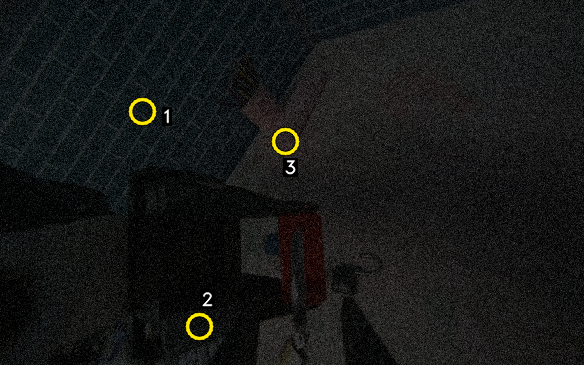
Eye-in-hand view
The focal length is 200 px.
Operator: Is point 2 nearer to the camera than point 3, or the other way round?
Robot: point 2
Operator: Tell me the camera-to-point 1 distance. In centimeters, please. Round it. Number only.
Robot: 57
